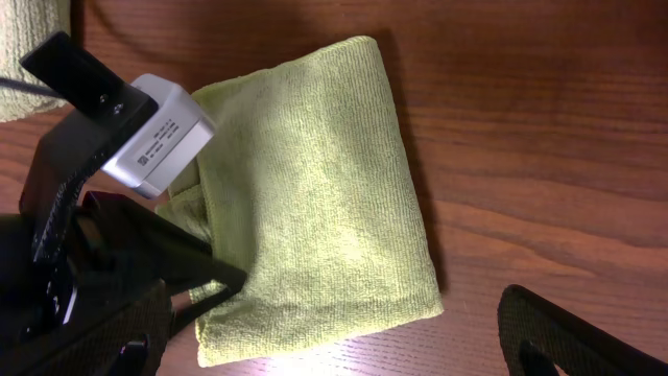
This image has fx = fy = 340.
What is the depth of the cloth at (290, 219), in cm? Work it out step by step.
Physical size ≈ 16.8 cm
Edges: (255, 74), (321, 342)
Size in the image = √((321 - 255)² + (342 - 74)²) = 276 px
Depth = focal length × physical size / size in the image = 340 × 16.8 / 276 = 20.7 cm
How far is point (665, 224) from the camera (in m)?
0.181
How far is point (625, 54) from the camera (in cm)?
18.2
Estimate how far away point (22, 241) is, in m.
0.127
